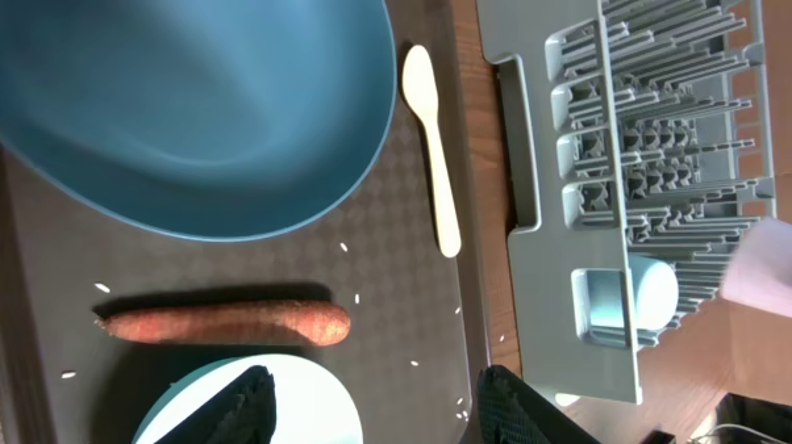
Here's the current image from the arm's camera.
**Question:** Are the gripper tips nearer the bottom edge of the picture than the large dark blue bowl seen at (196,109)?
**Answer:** yes

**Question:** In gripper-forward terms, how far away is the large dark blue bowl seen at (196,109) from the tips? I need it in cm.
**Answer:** roughly 17 centimeters

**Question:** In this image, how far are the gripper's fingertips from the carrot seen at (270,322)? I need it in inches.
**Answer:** roughly 6 inches

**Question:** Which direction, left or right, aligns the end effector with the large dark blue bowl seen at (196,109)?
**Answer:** left

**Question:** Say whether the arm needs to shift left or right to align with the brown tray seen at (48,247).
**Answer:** left

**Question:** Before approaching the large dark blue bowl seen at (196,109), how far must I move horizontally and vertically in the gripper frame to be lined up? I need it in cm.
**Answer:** left: 10 centimeters, up: 3 centimeters

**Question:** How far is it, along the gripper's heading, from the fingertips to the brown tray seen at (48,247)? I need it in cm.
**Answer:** roughly 10 centimeters

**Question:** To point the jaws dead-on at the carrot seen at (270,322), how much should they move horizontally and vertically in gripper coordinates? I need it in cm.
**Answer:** left: 6 centimeters, down: 7 centimeters

